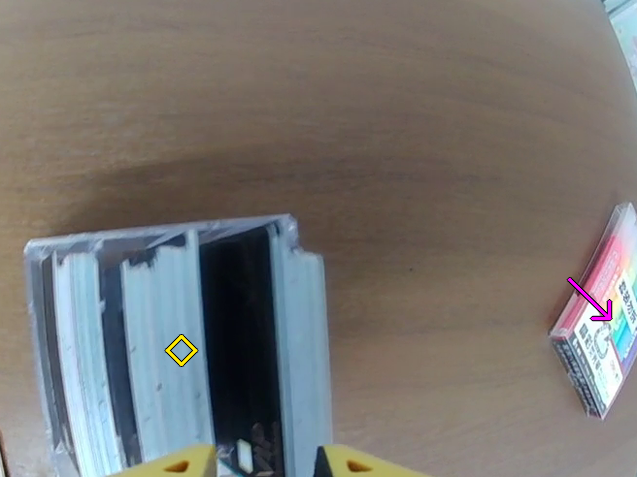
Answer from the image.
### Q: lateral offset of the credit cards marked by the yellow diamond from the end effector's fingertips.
Left: 33 millimeters

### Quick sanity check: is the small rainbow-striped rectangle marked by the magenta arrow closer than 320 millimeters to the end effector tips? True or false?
True

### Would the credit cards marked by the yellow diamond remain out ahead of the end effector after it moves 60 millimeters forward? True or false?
False

